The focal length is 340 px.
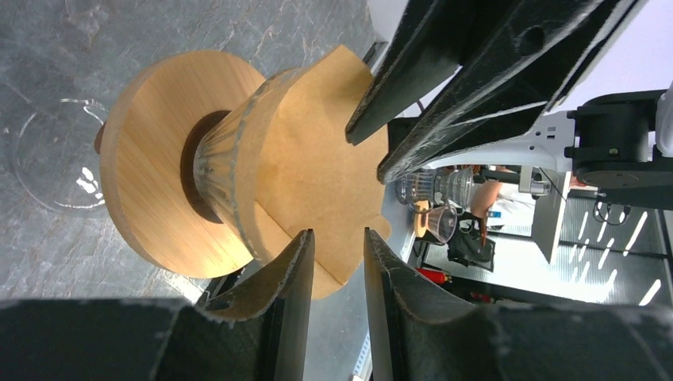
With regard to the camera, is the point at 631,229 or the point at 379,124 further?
the point at 631,229

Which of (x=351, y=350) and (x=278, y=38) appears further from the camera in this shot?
(x=351, y=350)

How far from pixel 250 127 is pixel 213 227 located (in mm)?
82

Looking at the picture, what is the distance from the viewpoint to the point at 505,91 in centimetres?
15.1

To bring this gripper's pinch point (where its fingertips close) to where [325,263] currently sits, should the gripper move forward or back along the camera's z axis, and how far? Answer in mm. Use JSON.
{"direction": "forward", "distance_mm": 23}

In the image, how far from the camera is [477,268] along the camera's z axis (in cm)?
399.7

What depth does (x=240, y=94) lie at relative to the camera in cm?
18.9

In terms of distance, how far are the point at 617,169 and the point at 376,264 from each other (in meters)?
0.385

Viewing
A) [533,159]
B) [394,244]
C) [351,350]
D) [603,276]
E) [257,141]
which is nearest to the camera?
[257,141]

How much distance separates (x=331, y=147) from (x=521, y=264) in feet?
14.309

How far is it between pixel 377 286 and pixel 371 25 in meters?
0.676

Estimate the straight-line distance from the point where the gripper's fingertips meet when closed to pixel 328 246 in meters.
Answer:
0.032

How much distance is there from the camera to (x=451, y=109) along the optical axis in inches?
5.36

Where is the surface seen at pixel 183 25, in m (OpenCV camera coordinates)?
(-0.146, -0.153, 0.313)

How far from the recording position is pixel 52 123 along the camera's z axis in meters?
0.232

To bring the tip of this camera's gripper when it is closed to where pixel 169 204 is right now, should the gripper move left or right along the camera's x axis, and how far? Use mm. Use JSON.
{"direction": "left", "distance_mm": 77}

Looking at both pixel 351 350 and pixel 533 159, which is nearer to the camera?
pixel 533 159

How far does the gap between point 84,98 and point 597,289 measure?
4.655 m

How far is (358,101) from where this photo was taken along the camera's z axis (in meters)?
0.177

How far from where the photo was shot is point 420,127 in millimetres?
144

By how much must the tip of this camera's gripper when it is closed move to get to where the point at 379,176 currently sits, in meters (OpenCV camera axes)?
(0.019, -0.025, 0.010)

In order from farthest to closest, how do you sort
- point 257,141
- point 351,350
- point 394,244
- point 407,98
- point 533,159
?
point 394,244
point 351,350
point 533,159
point 407,98
point 257,141

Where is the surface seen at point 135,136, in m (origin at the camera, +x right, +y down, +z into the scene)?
(-0.084, -0.023, 0.139)

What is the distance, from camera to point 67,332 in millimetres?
31

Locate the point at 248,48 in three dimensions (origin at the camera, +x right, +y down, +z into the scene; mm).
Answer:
(-107, -162, 387)

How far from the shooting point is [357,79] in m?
0.163

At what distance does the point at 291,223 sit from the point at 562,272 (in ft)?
14.702
